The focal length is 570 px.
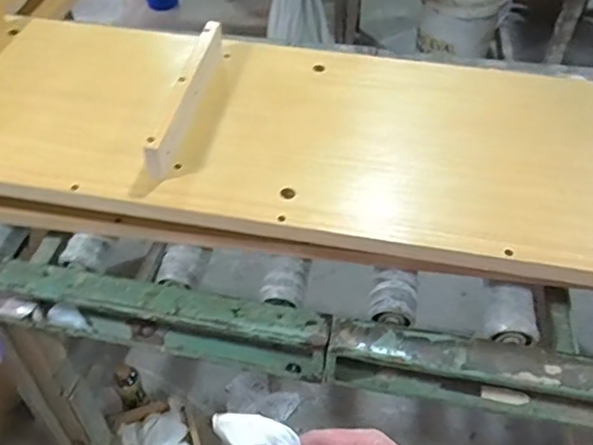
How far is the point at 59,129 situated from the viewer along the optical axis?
79.6 cm

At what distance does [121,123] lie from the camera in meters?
0.818

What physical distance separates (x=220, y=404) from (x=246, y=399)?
0.068 metres

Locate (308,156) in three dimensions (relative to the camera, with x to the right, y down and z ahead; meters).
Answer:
(0.017, -0.091, 0.789)

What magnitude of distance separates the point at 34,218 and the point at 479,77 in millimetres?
716

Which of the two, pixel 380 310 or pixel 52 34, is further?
pixel 52 34

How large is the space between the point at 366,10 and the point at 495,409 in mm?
2247

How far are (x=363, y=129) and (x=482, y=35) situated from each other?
1.503m

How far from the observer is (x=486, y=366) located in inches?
27.12

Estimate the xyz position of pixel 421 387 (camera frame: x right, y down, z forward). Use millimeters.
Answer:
(165, 220, 772)

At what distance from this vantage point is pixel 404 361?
0.700m

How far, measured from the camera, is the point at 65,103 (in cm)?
83.8

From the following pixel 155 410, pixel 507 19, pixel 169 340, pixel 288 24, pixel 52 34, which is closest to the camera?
pixel 169 340

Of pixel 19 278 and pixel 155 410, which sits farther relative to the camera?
pixel 155 410

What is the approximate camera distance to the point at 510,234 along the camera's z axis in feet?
2.322

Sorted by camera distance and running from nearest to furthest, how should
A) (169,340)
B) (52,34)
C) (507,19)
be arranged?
(169,340)
(52,34)
(507,19)

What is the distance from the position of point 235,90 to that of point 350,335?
1.323 feet

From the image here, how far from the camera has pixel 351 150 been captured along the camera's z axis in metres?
0.792

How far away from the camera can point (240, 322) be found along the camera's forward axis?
0.732m

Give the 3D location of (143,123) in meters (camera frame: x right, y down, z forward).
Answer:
(-0.221, -0.142, 0.817)

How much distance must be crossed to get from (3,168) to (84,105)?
0.555ft

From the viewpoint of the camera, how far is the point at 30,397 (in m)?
1.074

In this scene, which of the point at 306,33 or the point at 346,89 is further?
the point at 306,33
